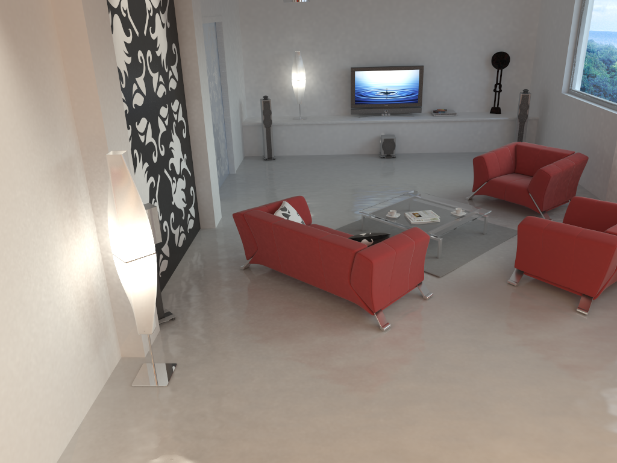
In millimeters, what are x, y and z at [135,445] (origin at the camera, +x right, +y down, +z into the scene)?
(-1135, 1404, 3512)

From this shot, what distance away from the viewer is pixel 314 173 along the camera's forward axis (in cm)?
916

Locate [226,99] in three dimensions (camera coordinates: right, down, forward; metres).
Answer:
(-1.35, -2.18, 8.84)

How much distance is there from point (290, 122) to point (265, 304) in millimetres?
5651

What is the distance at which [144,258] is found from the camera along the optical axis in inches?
147

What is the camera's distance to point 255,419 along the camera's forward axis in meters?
3.69

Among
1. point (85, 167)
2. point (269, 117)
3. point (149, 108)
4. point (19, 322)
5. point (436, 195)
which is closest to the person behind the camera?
point (19, 322)

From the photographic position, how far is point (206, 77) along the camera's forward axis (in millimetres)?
6606

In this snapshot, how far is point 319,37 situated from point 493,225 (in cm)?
533

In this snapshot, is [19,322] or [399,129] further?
[399,129]

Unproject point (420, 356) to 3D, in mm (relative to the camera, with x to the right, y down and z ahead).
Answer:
(904, 1006, 4300)

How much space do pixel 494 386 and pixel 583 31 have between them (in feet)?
22.1

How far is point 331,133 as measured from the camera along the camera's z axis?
10157mm

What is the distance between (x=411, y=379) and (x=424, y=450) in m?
0.70

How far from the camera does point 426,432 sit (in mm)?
3535

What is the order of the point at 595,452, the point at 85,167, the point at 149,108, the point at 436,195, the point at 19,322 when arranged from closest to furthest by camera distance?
1. the point at 19,322
2. the point at 595,452
3. the point at 85,167
4. the point at 149,108
5. the point at 436,195

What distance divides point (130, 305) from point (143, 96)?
200 centimetres

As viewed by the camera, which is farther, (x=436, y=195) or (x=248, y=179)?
(x=248, y=179)

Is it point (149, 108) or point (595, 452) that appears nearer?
point (595, 452)

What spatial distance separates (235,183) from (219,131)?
0.87m

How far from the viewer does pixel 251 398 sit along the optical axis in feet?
12.8

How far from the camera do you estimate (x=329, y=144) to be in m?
10.2

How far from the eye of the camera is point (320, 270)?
4908 mm
